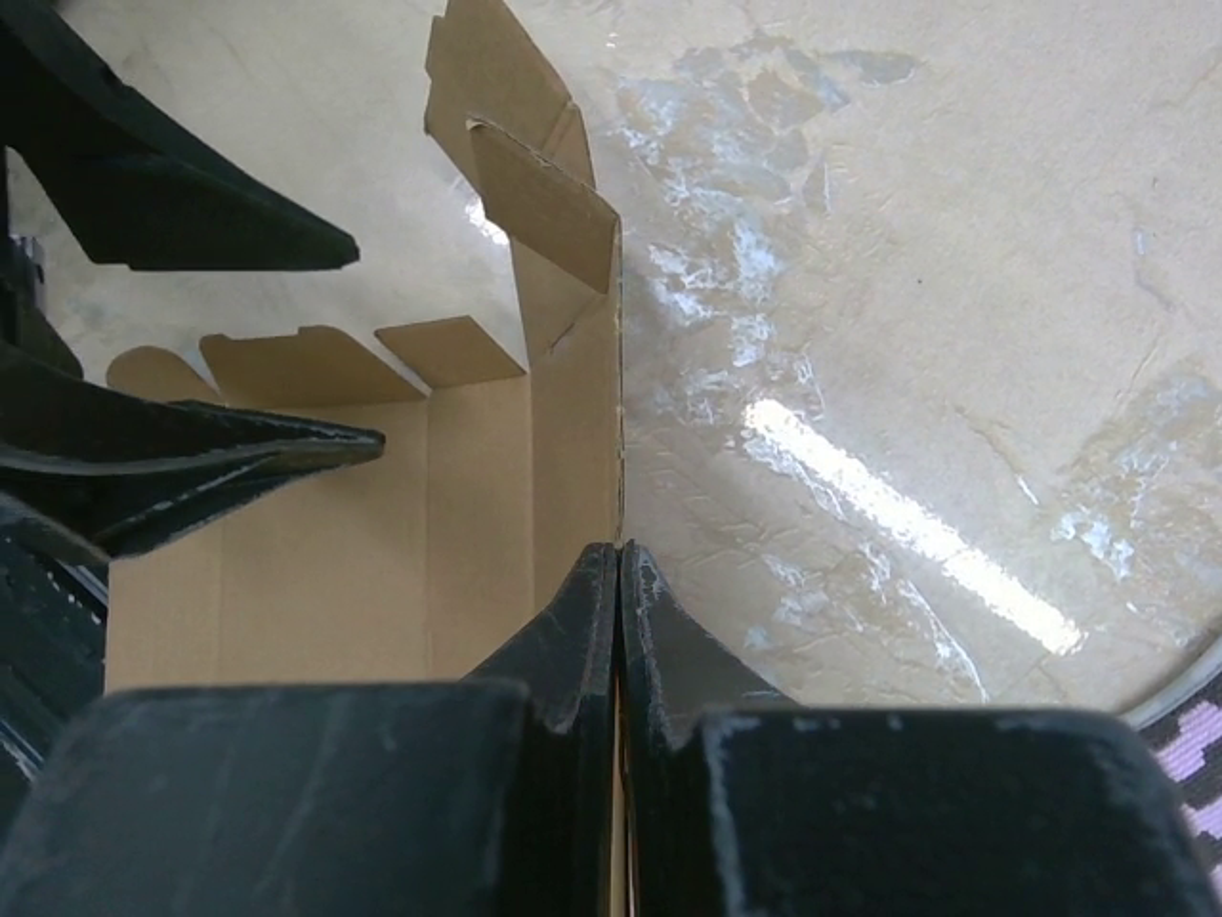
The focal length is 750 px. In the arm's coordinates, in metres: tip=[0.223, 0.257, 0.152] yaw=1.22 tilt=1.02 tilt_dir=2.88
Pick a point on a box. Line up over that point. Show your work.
Box: at (392, 568)
Where the gripper would land: (675, 566)
Gap right in the image ≈ -0.111 m
Gap up in the image ≈ -0.001 m
Image right, in the arm's axes = (cos(yaw), sin(yaw)) = (cos(1.22), sin(1.22)) = (0.344, 0.939)
Image up, in the arm's axes = (-sin(yaw), cos(yaw)) = (-0.939, 0.344)
Move = gap right · image right + gap up · image up = -0.111 · (0.344, 0.939) + (-0.001) · (-0.939, 0.344) = (-0.037, -0.105) m
Target = tip + move = (0.223, 0.257) + (-0.037, -0.105) = (0.186, 0.152) m
Distance to move = √((-0.037)² + (-0.105)²) = 0.111 m
Lined up before the move (within 0.02 m)? 0.111 ≥ 0.02, so no
